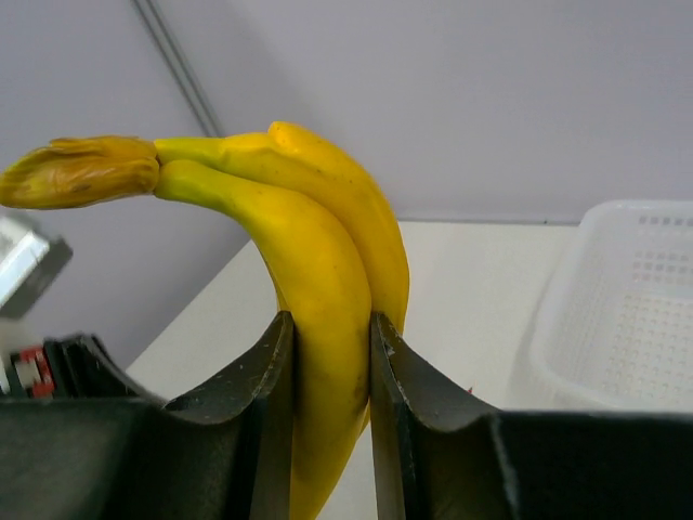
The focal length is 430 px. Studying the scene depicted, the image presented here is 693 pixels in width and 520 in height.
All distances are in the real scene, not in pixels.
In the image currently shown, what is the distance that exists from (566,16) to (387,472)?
55.7cm

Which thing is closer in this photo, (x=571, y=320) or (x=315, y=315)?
(x=315, y=315)

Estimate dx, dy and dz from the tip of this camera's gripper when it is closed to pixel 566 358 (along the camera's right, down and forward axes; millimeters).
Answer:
(207, 67, 240)

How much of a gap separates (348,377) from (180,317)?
0.711m

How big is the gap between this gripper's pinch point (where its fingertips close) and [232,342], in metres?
0.549

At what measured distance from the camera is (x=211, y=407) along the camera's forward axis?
0.072 m

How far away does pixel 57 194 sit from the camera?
11.1 cm

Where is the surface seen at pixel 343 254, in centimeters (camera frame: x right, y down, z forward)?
(-0.1, -0.3, 12.4)

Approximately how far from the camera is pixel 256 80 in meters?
0.748

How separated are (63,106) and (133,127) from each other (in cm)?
11.4

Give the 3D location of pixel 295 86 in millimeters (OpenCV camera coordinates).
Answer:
(-87, -301, 716)

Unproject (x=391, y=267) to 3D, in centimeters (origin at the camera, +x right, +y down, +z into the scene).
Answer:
(1.5, 0.1, 13.8)

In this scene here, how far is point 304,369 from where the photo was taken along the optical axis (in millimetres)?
122

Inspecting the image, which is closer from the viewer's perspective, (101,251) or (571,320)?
(571,320)

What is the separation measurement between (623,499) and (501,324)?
521 mm

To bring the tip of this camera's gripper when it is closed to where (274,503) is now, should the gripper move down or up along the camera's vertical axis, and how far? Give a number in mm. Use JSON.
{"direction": "down", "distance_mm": 25}

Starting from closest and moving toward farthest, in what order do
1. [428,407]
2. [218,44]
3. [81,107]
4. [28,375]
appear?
[428,407] < [28,375] < [81,107] < [218,44]

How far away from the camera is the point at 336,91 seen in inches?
26.99

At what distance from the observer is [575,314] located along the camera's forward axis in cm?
41.1

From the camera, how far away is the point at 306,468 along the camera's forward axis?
12.5 cm

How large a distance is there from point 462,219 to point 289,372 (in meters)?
0.679

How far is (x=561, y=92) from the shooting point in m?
0.526

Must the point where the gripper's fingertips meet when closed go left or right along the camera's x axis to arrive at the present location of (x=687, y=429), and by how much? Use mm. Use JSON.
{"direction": "right", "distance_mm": 31}

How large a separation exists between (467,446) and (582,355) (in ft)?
1.462

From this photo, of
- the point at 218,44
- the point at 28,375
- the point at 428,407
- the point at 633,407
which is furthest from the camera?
the point at 218,44

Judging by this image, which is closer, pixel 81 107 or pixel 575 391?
pixel 575 391

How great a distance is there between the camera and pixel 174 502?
4.1 centimetres
